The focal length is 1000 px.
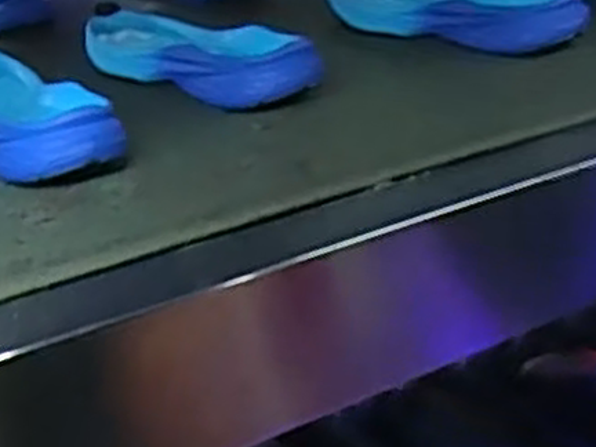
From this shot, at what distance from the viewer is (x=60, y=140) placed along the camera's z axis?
549 millimetres

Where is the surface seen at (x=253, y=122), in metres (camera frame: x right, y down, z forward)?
(-0.032, -0.069, 0.684)

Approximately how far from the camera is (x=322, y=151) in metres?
0.626

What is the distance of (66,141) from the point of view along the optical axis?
21.55 inches

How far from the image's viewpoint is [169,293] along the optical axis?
0.462 m

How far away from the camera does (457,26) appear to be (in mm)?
846

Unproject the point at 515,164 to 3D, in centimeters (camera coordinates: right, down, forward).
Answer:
(11.6, -3.3, 59.4)

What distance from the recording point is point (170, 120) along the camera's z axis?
0.688 meters

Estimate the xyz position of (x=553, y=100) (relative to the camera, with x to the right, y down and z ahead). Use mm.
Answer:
(160, -81, 700)

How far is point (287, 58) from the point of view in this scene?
0.689 m

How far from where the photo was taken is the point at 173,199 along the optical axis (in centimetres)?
55.7

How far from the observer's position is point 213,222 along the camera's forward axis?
1.738 ft
